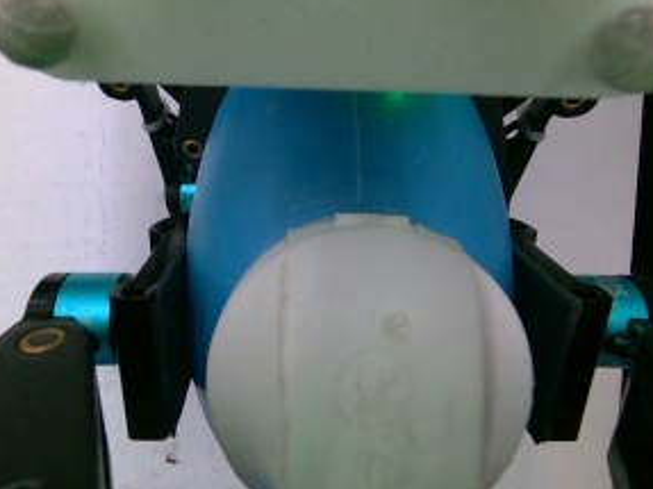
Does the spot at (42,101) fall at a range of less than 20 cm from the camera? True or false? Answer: False.
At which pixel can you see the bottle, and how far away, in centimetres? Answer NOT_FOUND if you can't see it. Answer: (344,169), 8 cm
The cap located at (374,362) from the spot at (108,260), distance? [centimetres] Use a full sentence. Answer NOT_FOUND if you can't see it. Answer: A string stretched from the cap located at (374,362) to the spot at (108,260) would measure 26 cm.
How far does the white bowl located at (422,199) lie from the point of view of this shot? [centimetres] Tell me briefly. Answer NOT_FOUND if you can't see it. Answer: NOT_FOUND
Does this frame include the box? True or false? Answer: False.
